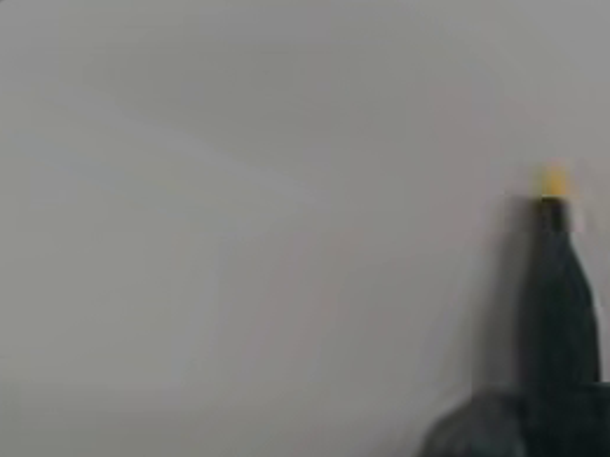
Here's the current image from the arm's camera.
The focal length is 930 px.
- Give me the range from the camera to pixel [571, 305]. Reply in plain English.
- Looking through the camera, pixel [571, 305] is about 9.3 centimeters away.
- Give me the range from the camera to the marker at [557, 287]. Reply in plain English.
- Looking through the camera, the marker at [557, 287] is about 9.6 centimeters away.
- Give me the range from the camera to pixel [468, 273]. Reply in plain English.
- Looking through the camera, pixel [468, 273] is about 11.2 centimeters away.
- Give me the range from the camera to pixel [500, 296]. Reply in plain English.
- Looking through the camera, pixel [500, 296] is about 10.9 centimeters away.
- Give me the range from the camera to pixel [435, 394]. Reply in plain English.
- Looking through the camera, pixel [435, 394] is about 10.3 centimeters away.
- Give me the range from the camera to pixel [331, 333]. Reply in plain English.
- Looking through the camera, pixel [331, 333] is about 11.0 centimeters away.
